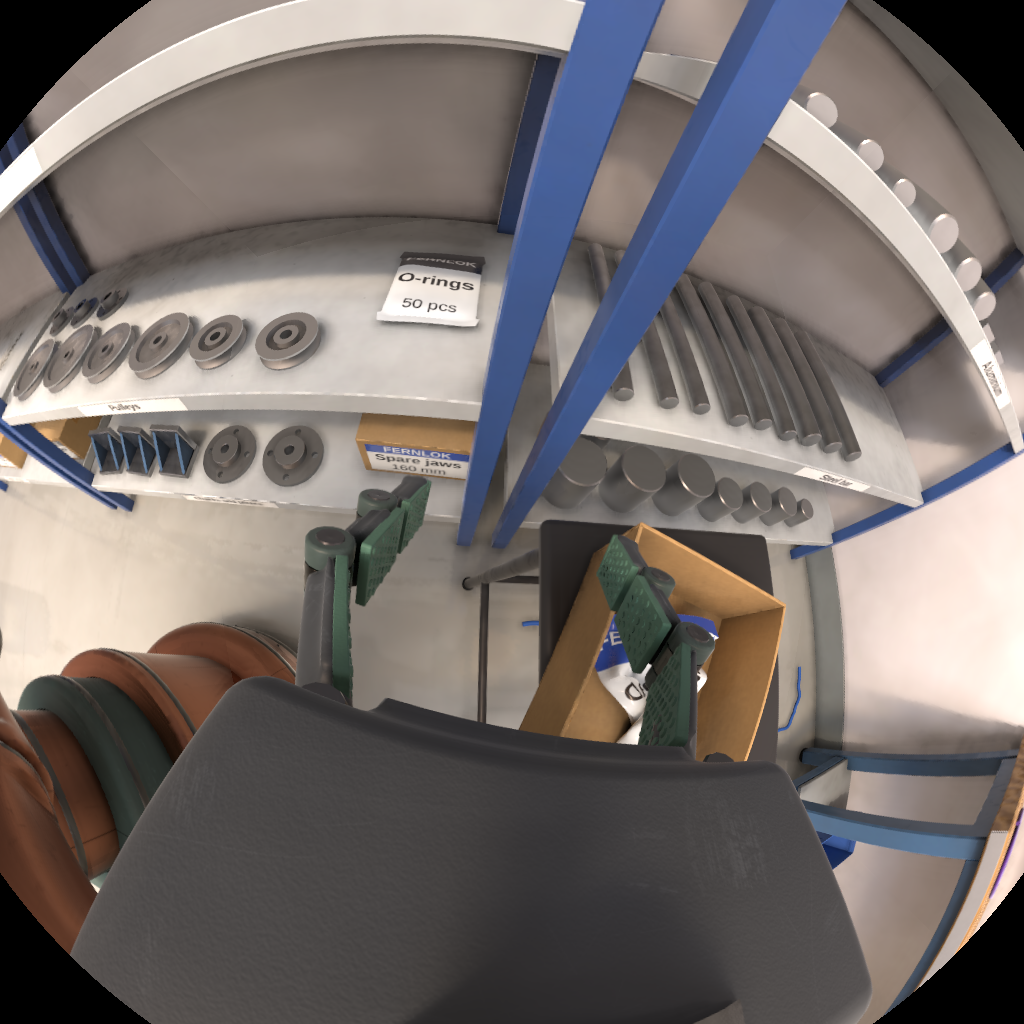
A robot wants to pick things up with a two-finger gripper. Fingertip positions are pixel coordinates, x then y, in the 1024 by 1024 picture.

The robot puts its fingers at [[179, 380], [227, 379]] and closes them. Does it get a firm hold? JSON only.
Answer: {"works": false, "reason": "misses"}

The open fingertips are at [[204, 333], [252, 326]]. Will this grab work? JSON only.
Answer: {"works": true}

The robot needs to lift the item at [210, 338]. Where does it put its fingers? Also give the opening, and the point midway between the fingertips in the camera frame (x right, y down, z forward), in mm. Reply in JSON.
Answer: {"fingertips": [[192, 364], [248, 325]], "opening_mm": 90, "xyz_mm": [-373, -214, 346]}

